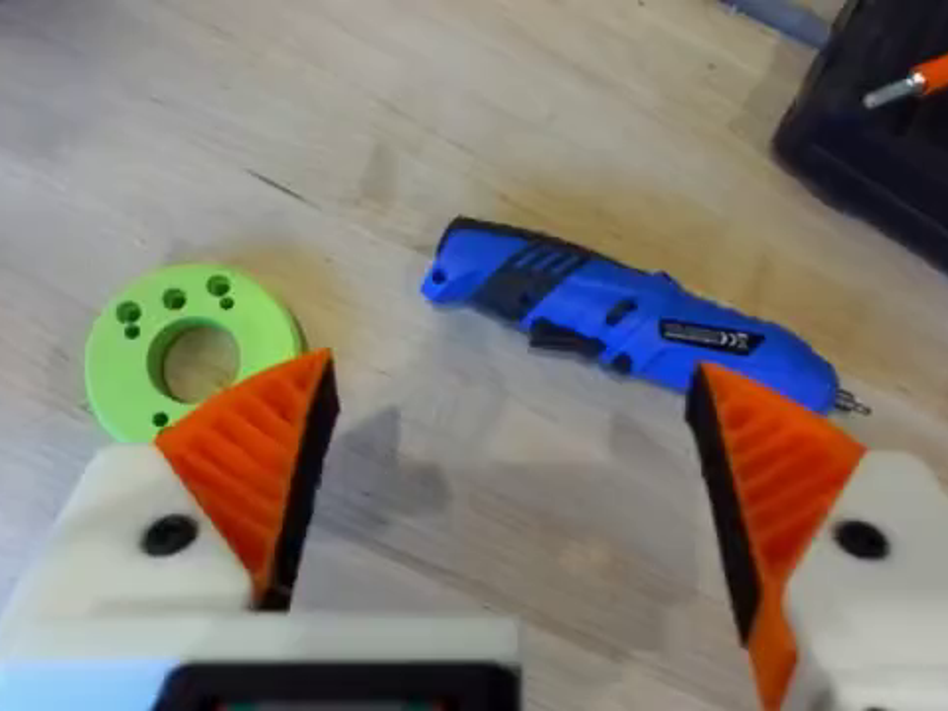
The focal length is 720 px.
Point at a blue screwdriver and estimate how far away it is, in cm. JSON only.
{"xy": [631, 322], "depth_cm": 33.1}
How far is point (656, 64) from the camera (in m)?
0.41
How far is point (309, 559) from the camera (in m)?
0.33
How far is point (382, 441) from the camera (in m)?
0.34
